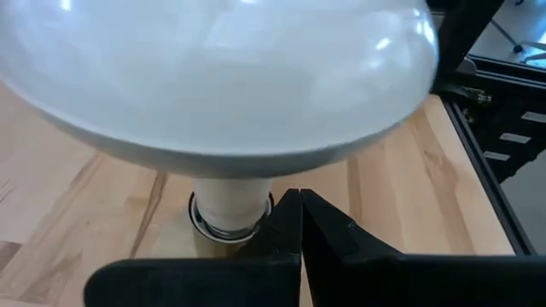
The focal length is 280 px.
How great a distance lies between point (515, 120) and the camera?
1.358 ft

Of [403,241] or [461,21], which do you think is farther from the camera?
[461,21]

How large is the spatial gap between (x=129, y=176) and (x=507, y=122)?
517 mm

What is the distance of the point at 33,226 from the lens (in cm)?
18.6

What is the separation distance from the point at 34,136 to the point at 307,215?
26.5cm

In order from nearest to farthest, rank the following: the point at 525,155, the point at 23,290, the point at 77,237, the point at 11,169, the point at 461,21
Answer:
the point at 23,290 < the point at 77,237 < the point at 11,169 < the point at 461,21 < the point at 525,155

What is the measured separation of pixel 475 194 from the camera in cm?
26.3

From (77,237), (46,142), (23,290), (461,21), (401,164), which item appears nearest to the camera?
(23,290)

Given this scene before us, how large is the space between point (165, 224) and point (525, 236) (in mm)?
300

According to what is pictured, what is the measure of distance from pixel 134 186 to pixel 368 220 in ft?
0.628

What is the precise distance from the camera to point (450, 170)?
0.280 m

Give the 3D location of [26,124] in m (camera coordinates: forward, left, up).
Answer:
(0.241, 0.219, 0.028)

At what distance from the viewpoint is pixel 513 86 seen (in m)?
0.389

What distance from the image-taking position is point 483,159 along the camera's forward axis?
0.980 feet

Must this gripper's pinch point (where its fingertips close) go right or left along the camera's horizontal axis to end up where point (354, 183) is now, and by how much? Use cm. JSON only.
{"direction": "right", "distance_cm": 6.2}

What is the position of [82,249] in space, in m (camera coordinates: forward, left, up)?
(0.181, 0.128, -0.062)

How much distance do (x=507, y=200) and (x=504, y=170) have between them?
28.1 cm

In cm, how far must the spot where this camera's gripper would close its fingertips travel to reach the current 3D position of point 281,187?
12.8

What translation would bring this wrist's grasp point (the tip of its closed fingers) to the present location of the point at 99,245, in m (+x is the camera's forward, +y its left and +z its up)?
(0.075, 0.129, -0.041)

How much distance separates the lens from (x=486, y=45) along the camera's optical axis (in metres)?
2.402

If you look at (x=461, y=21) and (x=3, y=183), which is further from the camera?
(x=461, y=21)

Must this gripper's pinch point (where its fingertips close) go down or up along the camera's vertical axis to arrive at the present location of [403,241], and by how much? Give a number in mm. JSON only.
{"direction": "down", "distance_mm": 49}

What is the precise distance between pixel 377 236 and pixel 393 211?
0.032 metres

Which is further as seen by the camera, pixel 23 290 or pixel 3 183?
pixel 3 183

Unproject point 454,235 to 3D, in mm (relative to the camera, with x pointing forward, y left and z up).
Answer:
(228, -149, -66)

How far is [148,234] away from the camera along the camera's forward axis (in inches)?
7.63

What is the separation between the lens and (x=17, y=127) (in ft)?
0.782
